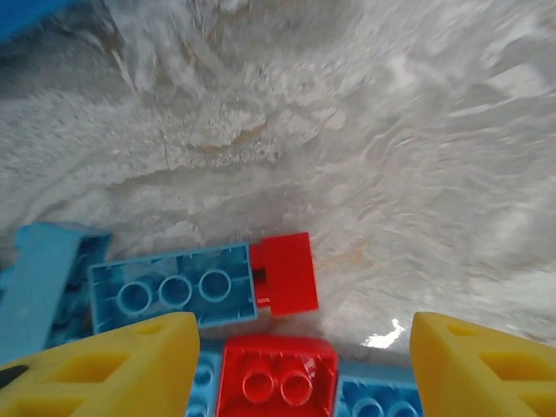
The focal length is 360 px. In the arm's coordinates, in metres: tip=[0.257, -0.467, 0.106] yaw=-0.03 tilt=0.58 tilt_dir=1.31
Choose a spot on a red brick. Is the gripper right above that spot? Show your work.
Red brick: pixel (276, 376)
Where the gripper would land: (284, 300)
Offset right in the picture ≈ -0.002 m
Offset up in the picture ≈ -0.033 m
Picture right, in the arm's axes = (cos(yaw), sin(yaw)) = (cos(-0.03), sin(-0.03)) = (1.000, -0.030)
Picture up, in the arm's axes = (-sin(yaw), cos(yaw)) = (0.030, 1.000)
Move = offset right * picture right + offset up * picture up = -0.002 * (1.000, -0.030) + (-0.033) * (0.030, 1.000) = (-0.003, -0.033) m
New position = tip + move = (0.257, -0.467) + (-0.003, -0.033) = (0.254, -0.500) m
Length of the move = sqrt((-0.003)^2 + (-0.033)^2) = 0.033 m
Lined up (within 0.02 m)? 0.033 >= 0.02, so no
